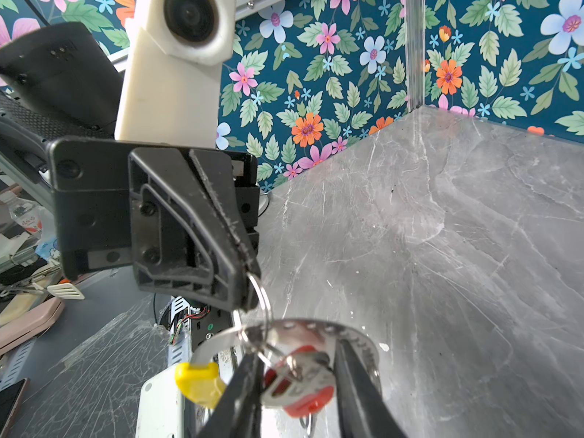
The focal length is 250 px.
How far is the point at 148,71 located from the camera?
11.2cm

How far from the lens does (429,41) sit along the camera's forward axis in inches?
26.46

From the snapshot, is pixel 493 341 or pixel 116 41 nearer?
pixel 493 341

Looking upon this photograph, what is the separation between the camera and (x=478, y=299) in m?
0.331

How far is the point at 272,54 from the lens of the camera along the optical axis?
0.614 metres

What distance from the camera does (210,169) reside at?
0.115 m

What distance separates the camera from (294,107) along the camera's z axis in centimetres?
69.7

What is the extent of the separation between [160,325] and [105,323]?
0.160m

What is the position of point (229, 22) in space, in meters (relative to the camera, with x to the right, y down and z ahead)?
(-0.027, -0.080, 0.105)

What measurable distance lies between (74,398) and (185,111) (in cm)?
55.9

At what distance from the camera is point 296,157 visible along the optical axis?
77.4cm

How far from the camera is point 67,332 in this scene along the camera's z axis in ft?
1.852

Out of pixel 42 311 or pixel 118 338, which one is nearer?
pixel 118 338

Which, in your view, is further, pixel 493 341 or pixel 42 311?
pixel 42 311

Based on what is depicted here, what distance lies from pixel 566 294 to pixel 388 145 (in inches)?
18.14

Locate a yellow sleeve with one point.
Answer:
(200, 383)

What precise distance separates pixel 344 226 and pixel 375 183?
14.2 cm

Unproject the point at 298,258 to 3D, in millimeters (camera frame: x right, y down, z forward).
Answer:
(15, 74, 493)

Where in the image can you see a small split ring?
[261, 300]

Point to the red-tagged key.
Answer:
[301, 385]
